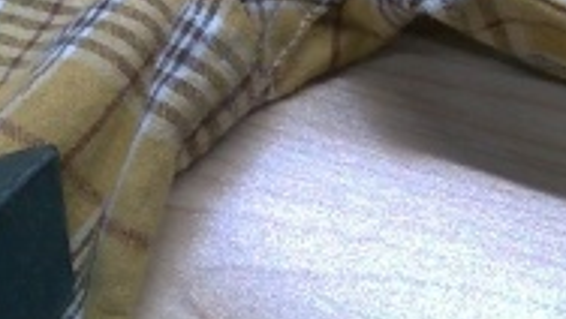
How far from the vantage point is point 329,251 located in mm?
103

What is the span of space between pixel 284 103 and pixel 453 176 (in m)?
0.031

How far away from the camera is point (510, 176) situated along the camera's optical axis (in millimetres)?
106

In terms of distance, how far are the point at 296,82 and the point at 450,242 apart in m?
0.037

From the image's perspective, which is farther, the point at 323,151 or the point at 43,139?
the point at 323,151

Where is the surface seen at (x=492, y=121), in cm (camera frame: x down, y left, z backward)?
(-0.7, -3.6, -11.1)

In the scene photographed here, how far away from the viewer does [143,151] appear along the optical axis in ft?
0.331

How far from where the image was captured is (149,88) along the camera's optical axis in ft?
0.332

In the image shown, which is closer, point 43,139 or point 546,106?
point 43,139

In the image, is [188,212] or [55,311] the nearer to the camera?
[55,311]

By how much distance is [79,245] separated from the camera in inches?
3.60

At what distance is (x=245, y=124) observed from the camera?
0.371ft

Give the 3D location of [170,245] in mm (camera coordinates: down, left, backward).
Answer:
(13, 18, -105)

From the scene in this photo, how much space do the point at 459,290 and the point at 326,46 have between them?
46mm

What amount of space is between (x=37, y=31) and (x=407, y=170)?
2.83 inches

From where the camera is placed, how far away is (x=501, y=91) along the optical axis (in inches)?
4.46

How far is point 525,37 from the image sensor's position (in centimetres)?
9.1

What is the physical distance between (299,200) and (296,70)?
23 mm

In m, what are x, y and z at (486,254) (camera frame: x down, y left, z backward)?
(0.015, -0.032, -0.101)

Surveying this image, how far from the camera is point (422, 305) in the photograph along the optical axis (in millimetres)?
98

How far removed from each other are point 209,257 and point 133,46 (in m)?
0.034
